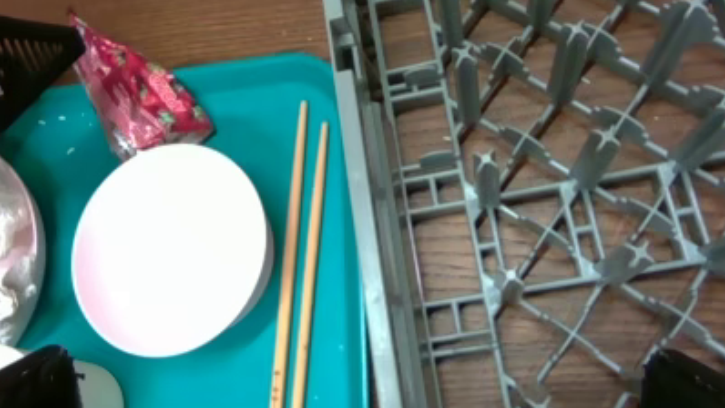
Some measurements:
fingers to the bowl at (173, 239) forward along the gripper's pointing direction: 245 millimeters.
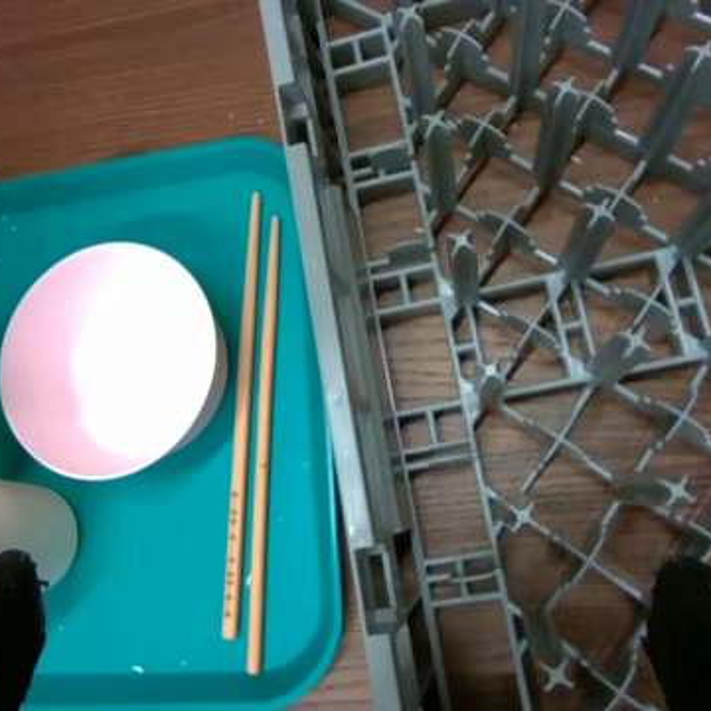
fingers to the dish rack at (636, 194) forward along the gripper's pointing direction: 262 millimeters.
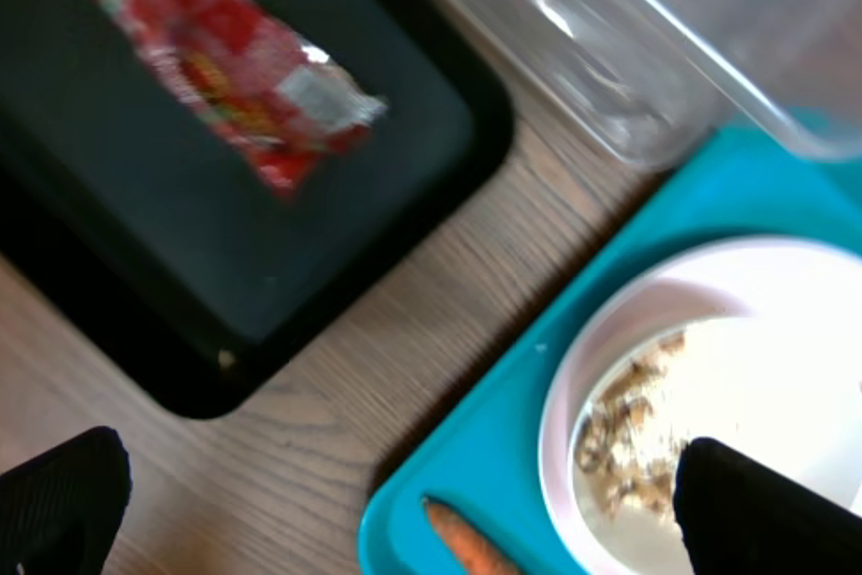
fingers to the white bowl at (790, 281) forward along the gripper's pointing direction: 151 millimeters.
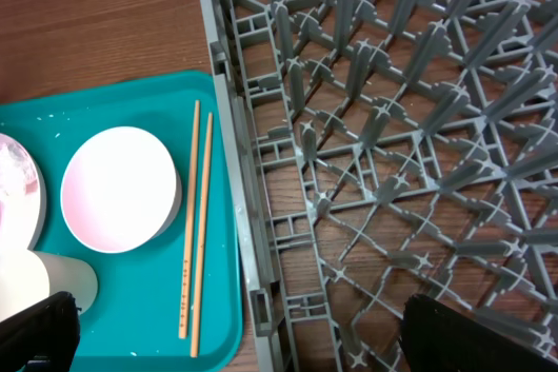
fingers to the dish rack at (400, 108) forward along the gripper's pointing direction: 225 millimeters.
